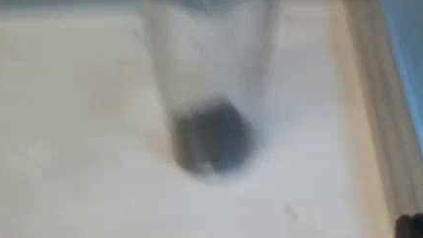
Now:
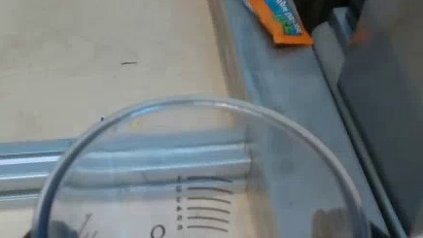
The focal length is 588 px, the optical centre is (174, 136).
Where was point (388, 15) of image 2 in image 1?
out of view
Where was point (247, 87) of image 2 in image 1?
out of view
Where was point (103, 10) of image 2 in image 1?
out of view
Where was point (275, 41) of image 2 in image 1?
out of view
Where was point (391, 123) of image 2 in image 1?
out of view
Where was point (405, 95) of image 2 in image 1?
out of view
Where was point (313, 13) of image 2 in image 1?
out of view
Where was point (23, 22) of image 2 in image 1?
out of view
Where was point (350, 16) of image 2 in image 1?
out of view
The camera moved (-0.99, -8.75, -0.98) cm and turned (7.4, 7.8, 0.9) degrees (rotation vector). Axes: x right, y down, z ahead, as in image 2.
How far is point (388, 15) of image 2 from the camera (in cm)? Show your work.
In image 1: out of view, so can't triangulate
Depth ≈ 30.0 cm
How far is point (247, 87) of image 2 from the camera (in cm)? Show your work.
In image 1: out of view, so can't triangulate
Depth ≈ 36.0 cm
